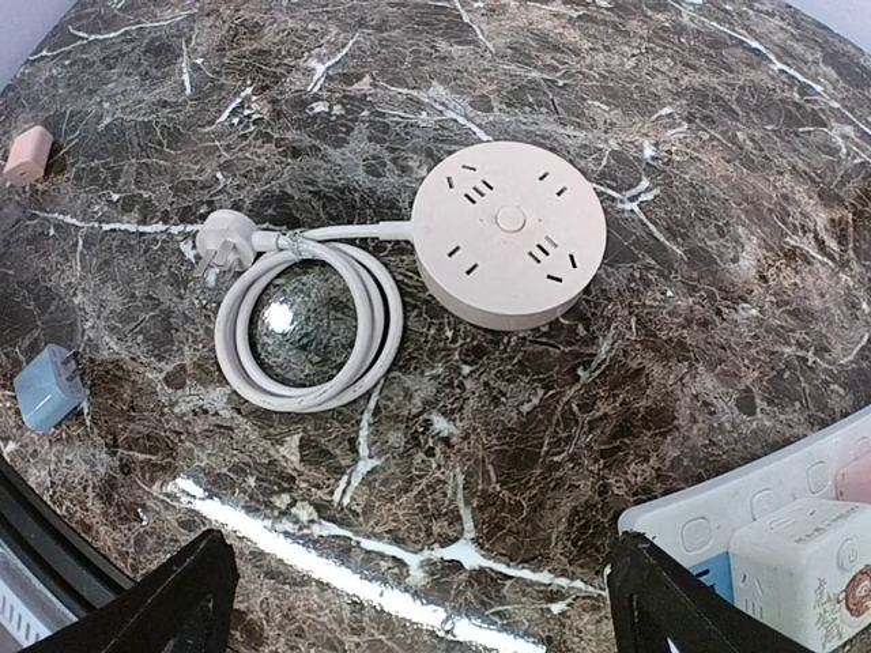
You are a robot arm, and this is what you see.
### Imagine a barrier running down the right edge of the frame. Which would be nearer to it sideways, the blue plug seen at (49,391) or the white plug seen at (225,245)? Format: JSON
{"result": "the white plug"}

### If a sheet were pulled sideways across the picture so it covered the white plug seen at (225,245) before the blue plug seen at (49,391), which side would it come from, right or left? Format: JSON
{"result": "right"}

